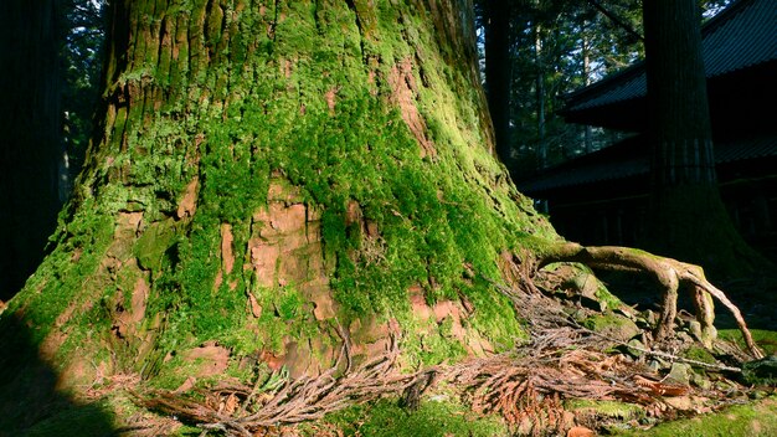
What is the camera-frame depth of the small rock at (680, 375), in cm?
180.8
